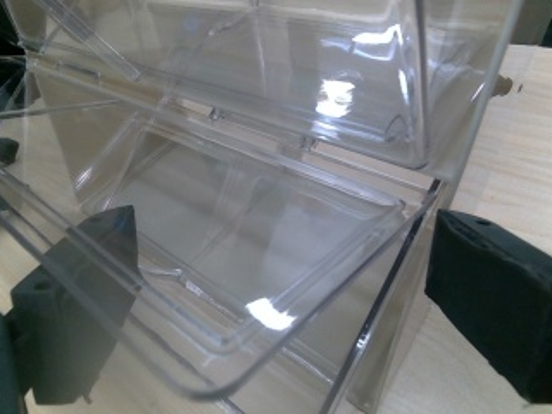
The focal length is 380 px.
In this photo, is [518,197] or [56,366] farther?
[518,197]

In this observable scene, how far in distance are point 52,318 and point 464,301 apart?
3.35 inches

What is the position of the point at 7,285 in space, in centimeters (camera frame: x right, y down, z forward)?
(-20.2, 5.9, 26.7)

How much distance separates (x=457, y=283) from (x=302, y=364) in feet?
0.449

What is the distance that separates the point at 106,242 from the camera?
3.02 inches

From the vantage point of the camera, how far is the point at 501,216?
0.255 metres

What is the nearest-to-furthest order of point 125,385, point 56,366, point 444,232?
point 56,366, point 444,232, point 125,385

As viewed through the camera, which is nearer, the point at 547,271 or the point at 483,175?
the point at 547,271

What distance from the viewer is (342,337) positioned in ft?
0.697

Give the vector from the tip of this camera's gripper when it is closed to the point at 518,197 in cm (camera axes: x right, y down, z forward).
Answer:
(16.2, -1.3, 15.0)

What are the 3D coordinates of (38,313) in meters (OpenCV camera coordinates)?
(-0.041, 0.018, 0.062)

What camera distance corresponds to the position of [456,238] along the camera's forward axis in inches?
3.45

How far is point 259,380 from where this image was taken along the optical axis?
0.202 metres

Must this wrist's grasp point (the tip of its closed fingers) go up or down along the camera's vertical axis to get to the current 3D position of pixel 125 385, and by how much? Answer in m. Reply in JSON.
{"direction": "down", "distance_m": 0.095}

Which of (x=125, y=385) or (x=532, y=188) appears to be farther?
(x=532, y=188)

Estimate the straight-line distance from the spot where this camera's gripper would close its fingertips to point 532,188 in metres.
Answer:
0.233

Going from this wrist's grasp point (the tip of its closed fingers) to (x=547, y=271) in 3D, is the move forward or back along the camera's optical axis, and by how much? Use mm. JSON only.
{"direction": "back", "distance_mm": 42}

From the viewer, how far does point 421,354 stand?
201 millimetres

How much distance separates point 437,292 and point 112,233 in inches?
3.12

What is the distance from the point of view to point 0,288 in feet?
0.871

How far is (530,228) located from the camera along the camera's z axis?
246 millimetres

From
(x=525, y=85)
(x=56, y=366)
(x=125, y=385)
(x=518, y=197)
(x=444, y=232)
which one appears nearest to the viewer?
(x=56, y=366)

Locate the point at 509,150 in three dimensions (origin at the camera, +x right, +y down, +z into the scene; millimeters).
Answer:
(176, -42, 294)

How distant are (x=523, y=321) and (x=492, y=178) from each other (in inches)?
9.28

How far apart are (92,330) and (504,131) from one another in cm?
33.3

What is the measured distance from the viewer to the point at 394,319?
0.147 meters
